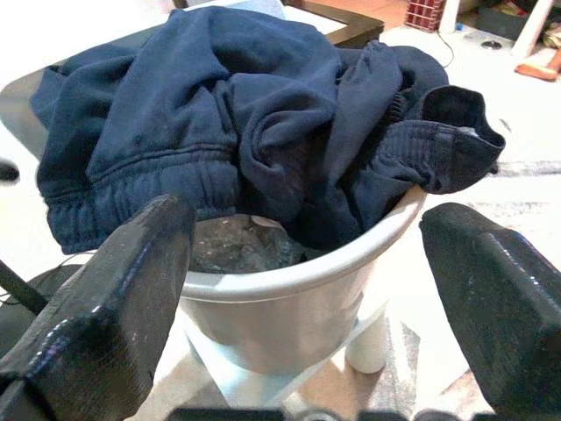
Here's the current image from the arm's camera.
depth of the point at (56, 224) ... 8.8 in
the point at (246, 365) camera range ... 18.9 in
distance from the point at (164, 216) to the point at (363, 146) ... 8.3 in
the point at (285, 28) observed depth ... 13.9 in
direct distance the point at (56, 224)–the point at (275, 195) ... 5.6 in
proximity winner the point at (164, 216) vs the point at (114, 204) ... The point at (164, 216)
